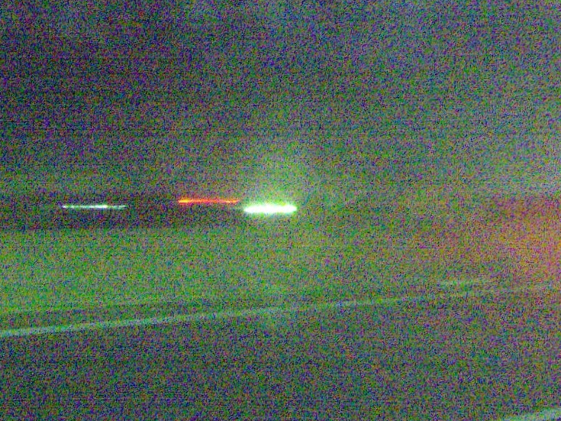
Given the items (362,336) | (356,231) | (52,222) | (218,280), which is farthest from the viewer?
(356,231)

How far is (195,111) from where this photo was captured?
42.5m

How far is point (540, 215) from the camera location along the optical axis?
48.8ft

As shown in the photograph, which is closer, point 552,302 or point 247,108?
point 552,302

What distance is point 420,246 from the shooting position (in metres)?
12.7

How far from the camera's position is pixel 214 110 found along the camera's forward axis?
140 ft

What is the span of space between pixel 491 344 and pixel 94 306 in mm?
4318

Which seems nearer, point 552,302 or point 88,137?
point 552,302

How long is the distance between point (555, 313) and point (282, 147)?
4027cm

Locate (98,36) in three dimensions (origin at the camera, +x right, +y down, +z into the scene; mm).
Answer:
(-11209, -10344, 45009)

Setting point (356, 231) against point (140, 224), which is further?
point (356, 231)

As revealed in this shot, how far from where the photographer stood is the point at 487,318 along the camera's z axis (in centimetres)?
892

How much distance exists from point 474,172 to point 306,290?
47.5 metres

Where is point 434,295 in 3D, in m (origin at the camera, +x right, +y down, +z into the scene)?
(2.03, 1.09, 10.70)

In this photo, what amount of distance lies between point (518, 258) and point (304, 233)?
4732mm

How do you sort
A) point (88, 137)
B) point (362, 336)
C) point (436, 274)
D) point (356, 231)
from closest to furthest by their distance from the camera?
point (362, 336) < point (356, 231) < point (436, 274) < point (88, 137)

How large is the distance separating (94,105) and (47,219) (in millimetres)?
32134

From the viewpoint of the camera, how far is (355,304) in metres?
9.66

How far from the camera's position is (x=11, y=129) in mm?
40357

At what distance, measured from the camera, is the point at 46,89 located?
46.9 m

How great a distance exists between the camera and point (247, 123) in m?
44.0

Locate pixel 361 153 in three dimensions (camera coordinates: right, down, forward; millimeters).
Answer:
(5063, -3546, 50288)

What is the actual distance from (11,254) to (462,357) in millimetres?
4940
